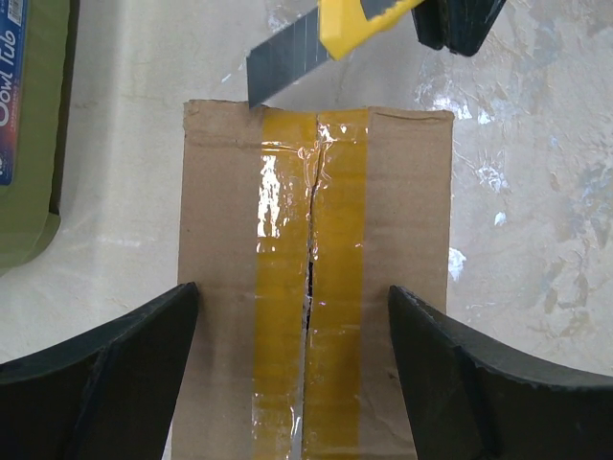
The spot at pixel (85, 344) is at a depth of 8.7cm.
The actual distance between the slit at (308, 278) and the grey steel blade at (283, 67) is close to 8.0cm.
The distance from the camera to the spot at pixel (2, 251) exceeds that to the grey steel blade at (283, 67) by 10.5cm.
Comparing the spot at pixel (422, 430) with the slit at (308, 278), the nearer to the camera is the spot at pixel (422, 430).
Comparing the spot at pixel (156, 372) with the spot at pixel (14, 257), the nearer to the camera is the spot at pixel (156, 372).
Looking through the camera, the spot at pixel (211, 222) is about 14.7cm away.
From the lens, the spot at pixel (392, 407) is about 15.0cm away.
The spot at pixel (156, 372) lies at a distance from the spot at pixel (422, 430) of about 7.8cm.
